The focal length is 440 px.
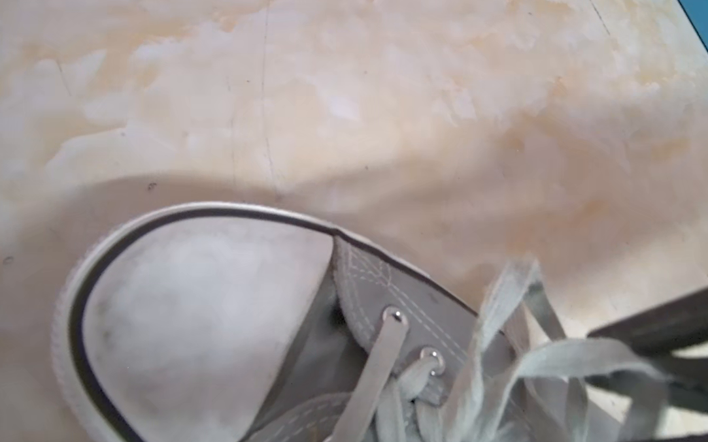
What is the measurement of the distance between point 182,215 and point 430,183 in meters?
0.107

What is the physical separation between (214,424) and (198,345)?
0.061 feet

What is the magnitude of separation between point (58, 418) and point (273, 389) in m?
0.067

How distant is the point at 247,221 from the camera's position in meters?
0.137

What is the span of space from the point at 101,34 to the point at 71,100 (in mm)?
27

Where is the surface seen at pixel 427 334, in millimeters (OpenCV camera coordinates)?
(24, 34, 138)

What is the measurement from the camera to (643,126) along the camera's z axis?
26.2 cm

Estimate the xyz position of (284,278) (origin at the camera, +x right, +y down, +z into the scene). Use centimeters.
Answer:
(-1.8, 1.5, 13.0)

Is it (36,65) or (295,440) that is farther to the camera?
(36,65)

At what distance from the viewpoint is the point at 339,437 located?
4.61 inches

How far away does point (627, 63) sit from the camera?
27.7 cm

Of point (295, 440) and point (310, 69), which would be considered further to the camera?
point (310, 69)

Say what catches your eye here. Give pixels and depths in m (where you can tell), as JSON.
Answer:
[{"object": "pale grey laces", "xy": [493, 389]}, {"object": "white toe cap", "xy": [196, 340], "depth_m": 0.120}]

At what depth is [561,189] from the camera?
0.737 feet

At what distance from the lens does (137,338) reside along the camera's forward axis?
118mm

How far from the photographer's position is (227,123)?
0.607 ft

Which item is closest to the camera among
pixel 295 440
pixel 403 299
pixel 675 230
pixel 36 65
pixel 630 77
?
pixel 295 440

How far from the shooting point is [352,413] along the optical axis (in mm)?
119
